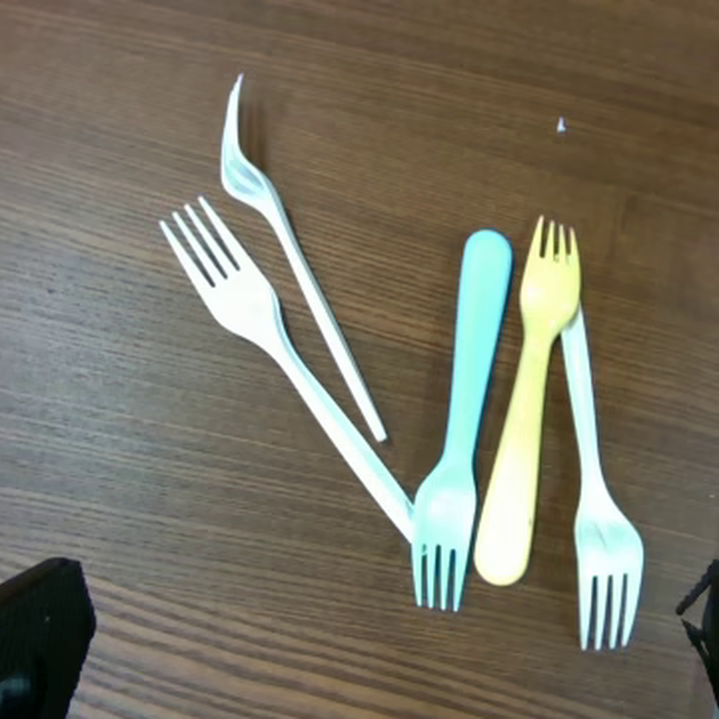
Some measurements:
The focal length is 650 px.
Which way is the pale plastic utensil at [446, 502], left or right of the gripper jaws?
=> right
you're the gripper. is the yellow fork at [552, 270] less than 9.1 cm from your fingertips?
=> no
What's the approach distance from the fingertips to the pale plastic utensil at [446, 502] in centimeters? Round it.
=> 14 cm
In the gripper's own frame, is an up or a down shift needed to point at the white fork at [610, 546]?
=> down
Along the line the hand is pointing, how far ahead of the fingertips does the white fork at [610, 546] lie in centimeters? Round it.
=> 13 cm
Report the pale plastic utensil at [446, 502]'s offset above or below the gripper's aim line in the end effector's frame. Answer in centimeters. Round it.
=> 9 cm down
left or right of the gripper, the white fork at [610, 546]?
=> right
